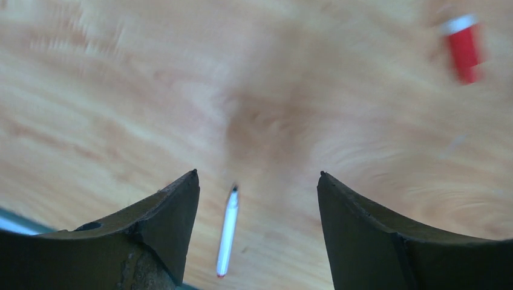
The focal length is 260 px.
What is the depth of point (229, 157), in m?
0.197
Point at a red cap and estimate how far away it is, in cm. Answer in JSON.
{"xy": [463, 49], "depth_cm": 15.9}
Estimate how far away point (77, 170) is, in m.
0.207
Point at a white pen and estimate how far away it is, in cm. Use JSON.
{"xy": [227, 232], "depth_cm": 21.8}
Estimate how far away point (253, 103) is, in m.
0.183
